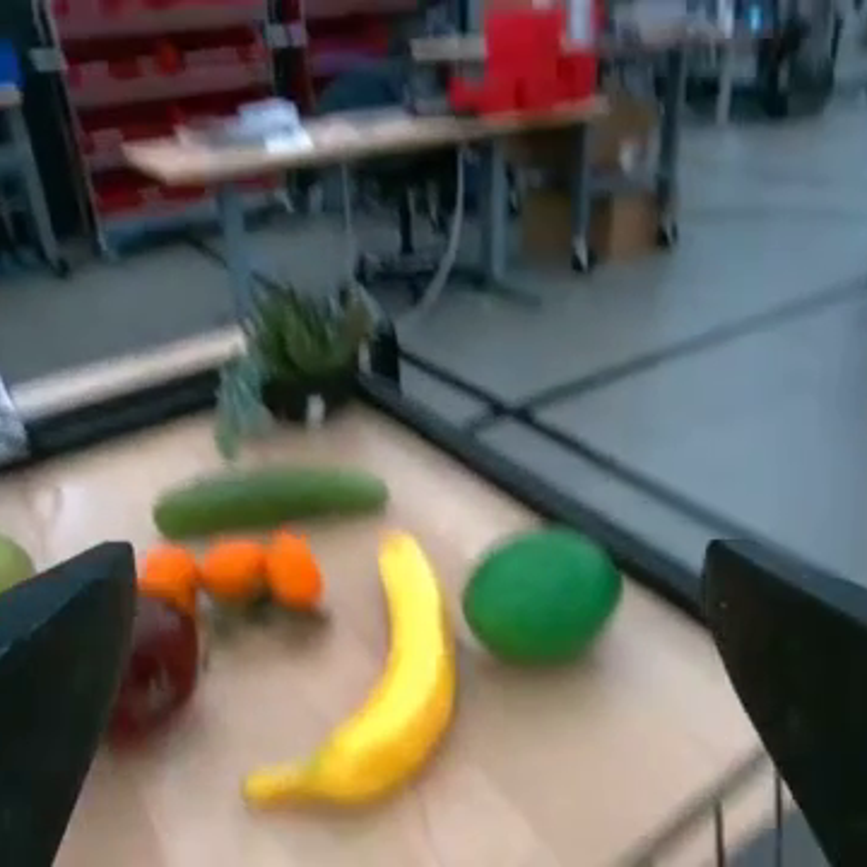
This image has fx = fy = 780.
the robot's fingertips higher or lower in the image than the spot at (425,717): higher
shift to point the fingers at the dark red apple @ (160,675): left: 9.9 cm and down: 18.2 cm
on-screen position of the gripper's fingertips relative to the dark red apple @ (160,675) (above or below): above
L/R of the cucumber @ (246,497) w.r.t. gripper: left
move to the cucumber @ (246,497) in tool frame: left: 7.8 cm, down: 17.2 cm and forward: 39.3 cm
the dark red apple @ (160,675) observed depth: 37.1 cm
